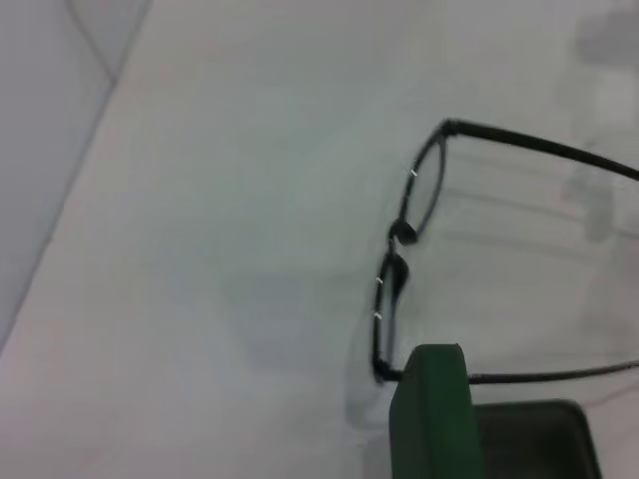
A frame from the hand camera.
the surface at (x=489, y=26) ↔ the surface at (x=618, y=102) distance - 11 centimeters
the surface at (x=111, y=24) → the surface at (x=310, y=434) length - 37 centimeters
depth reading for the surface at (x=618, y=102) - 41 centimeters
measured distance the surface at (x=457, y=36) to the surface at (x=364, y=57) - 7 centimeters
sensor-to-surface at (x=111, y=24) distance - 50 centimeters
